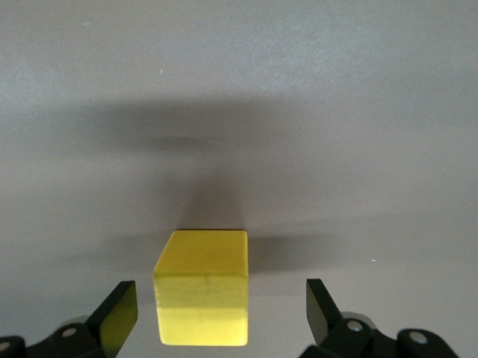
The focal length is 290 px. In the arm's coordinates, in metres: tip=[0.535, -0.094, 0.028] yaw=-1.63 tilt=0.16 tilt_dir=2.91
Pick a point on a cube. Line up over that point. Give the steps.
Cube: at (201, 287)
Spot straight below the gripper: (221, 285)
Error right in the image: about -0.008 m
Error up in the image: about 0.012 m
Image right, in the arm's axes = (cos(yaw), sin(yaw)) = (cos(-1.63), sin(-1.63)) = (-0.059, -0.998)
Image up, in the arm's axes = (-sin(yaw), cos(yaw)) = (0.998, -0.059)
Move = error right * image right + error up * image up = -0.008 * (-0.059, -0.998) + 0.012 * (0.998, -0.059) = (0.012, 0.007) m
Goal = tip + move = (0.535, -0.094) + (0.012, 0.007) = (0.547, -0.087) m
Length of the move = sqrt(0.012^2 + 0.007^2) = 0.014 m
Lined up already (within 0.02 m)? 0.014 < 0.02, so yes
